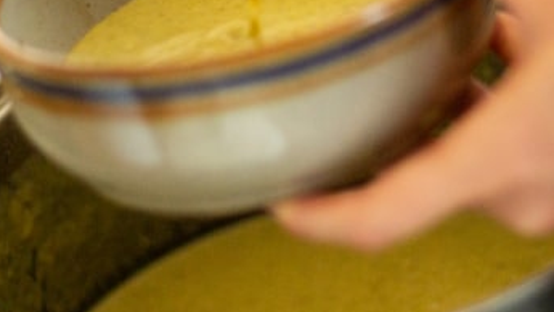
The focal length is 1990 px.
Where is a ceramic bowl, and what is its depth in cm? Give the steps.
Pixel: (232, 95)
Edges: (0, 66), (492, 23)
Span in pixels = sqrt((492 - 0)**2 + (66 - 23)**2) = 494 px
True span ~ 13.5 cm
Distance from the camera = focal length * true span / span in pixels = 1990 * 13.5 / 494 = 54.4 cm
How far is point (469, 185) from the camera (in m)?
0.53
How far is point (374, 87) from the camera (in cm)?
53.7
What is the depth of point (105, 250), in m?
0.71
